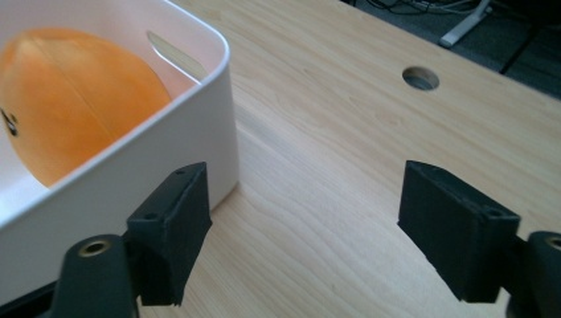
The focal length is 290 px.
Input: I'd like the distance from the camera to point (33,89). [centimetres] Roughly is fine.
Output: about 16 centimetres
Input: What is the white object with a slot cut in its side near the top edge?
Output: It is a white bin with a handle opening.
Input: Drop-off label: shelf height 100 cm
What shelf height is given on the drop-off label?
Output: 100 cm
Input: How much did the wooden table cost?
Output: Can't tell from the photo.
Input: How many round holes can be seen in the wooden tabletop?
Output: Just one.
